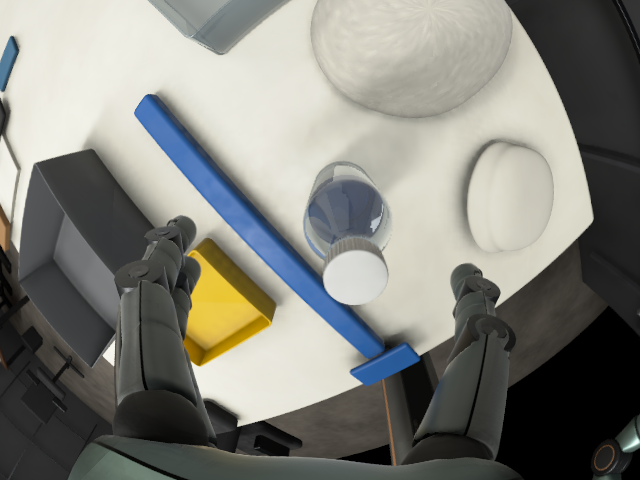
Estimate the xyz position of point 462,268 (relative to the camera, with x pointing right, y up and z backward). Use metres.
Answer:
(0.072, -0.014, -0.120)

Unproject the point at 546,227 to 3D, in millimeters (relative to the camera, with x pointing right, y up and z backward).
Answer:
(396, 22, -343)

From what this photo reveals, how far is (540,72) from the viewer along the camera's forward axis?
24.4 cm

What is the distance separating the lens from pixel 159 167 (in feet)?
1.105

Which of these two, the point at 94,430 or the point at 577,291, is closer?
the point at 577,291

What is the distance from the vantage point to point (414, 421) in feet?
2.101

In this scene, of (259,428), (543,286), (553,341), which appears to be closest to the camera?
(259,428)

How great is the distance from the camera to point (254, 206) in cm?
34.7

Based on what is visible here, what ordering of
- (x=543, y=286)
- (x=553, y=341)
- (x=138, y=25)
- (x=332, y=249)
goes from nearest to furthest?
(x=332, y=249)
(x=138, y=25)
(x=543, y=286)
(x=553, y=341)

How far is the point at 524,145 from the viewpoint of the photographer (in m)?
0.296

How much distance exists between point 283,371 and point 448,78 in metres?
0.567

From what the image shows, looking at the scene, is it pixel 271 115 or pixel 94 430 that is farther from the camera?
pixel 94 430

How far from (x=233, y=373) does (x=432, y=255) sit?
47.0cm

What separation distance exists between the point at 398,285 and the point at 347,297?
277 millimetres

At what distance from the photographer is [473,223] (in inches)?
12.39

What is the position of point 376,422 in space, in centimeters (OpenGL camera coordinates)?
(48.1, -155.5, -184.8)

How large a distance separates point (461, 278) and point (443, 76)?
0.249 m

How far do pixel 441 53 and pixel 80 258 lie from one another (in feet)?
2.400

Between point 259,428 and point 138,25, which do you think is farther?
point 259,428

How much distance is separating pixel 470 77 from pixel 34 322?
435.7cm

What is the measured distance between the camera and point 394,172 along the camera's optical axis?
0.329m

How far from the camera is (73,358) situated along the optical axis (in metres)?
1.961

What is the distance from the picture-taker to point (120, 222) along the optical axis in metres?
0.314
